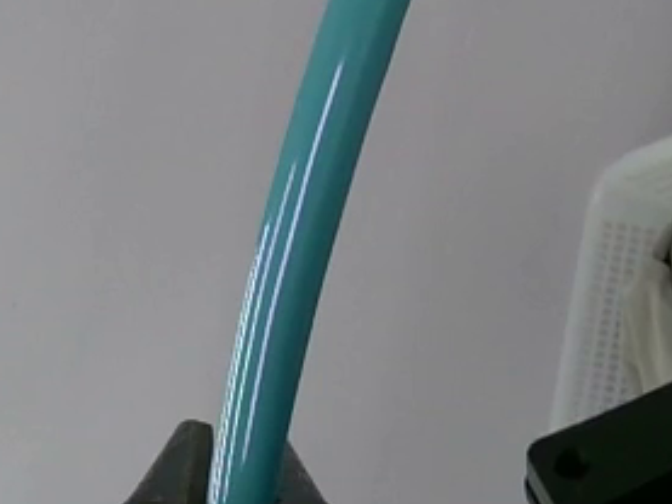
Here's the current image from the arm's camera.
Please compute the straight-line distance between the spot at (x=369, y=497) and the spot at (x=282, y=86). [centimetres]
42.2 centimetres

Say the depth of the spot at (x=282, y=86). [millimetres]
932 millimetres

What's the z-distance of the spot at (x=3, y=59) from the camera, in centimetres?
89.1 centimetres

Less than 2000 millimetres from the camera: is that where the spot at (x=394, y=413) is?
yes

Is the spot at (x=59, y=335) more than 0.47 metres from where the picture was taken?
yes

